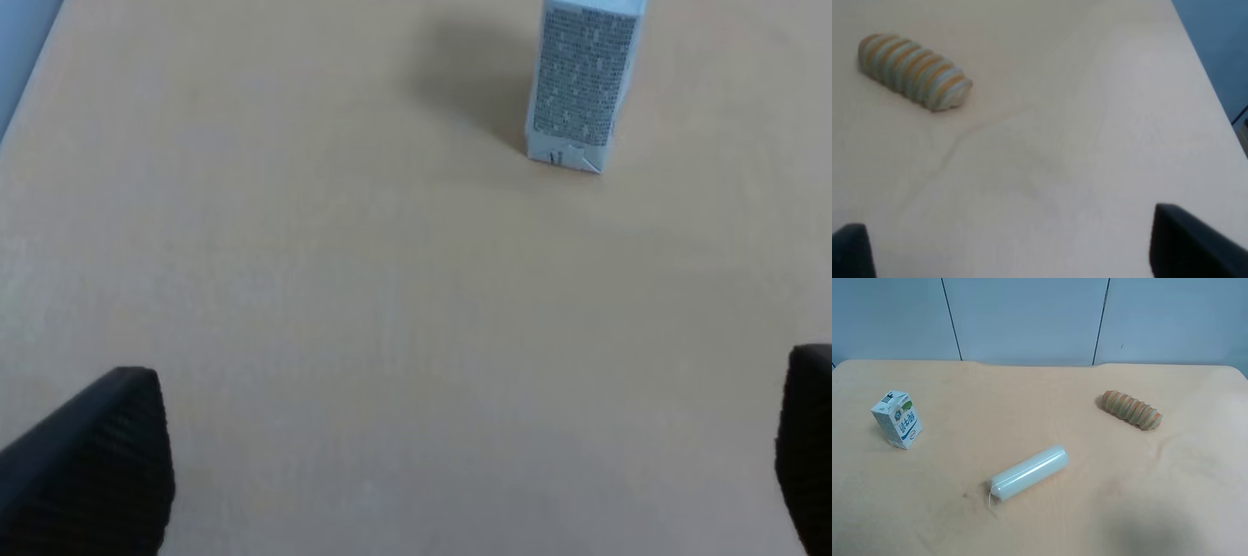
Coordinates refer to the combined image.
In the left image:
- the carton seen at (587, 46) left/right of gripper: Right.
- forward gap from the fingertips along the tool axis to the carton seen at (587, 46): 10.6 inches.
